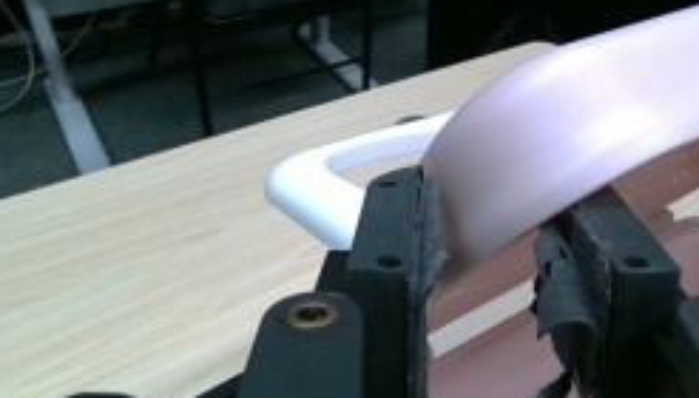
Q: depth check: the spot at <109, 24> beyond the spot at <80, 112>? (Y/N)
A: Y
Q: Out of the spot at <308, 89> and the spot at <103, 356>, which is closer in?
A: the spot at <103, 356>
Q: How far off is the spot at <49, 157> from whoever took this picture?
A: 158cm
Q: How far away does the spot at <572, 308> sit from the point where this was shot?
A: 8cm
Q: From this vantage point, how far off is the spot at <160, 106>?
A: 176cm
